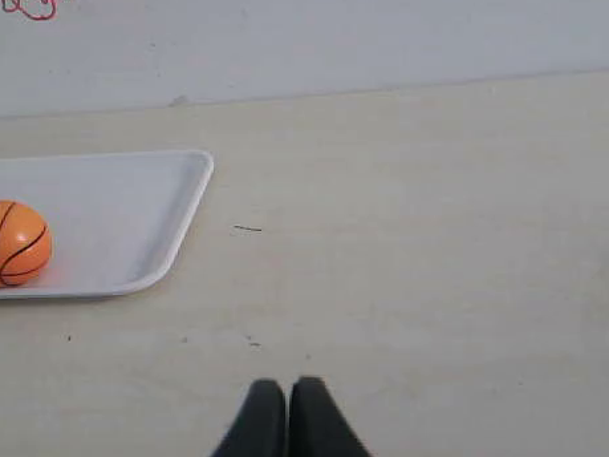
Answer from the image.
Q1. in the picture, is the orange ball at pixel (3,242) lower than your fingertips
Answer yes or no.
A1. No.

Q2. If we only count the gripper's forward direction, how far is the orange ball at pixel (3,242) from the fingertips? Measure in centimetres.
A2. 29.9 cm.

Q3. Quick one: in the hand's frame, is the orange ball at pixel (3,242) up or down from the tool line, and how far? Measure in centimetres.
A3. 6.9 cm down.

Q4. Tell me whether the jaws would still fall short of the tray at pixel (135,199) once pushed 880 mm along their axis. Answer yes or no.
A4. No.

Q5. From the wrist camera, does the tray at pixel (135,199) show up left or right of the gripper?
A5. Left.

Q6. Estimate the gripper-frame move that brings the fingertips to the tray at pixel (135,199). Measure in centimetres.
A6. 12.2 cm to the left, 7.4 cm down, 41.8 cm forward.

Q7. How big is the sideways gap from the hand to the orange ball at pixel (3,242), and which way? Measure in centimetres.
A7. 18.1 cm to the left.

